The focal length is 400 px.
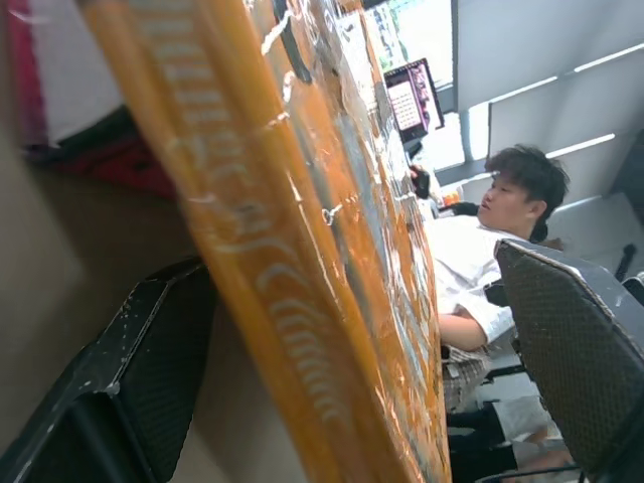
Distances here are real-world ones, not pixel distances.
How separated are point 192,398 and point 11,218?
0.05m

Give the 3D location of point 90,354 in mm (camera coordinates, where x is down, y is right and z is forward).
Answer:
(17, -36, 60)

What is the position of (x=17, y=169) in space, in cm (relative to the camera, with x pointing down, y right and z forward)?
(-1.4, -5.7, 7.3)

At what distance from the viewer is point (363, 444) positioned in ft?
0.22

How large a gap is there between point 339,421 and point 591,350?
0.04 m

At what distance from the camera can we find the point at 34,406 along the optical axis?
6.8 centimetres

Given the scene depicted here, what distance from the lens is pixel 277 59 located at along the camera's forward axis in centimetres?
6.1

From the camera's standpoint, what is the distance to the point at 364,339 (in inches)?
2.54

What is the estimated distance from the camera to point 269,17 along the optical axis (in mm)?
63

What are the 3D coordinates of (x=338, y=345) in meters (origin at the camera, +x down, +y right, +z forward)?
(0.016, 0.003, 0.062)

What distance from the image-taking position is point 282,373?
0.207ft

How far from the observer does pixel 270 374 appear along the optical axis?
0.06 metres

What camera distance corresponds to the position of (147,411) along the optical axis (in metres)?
0.06

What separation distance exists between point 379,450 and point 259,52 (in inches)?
2.62

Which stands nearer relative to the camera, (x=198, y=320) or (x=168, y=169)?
(x=168, y=169)

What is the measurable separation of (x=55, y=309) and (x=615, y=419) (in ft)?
0.32

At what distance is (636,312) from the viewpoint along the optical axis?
64 millimetres

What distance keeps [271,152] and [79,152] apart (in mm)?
46
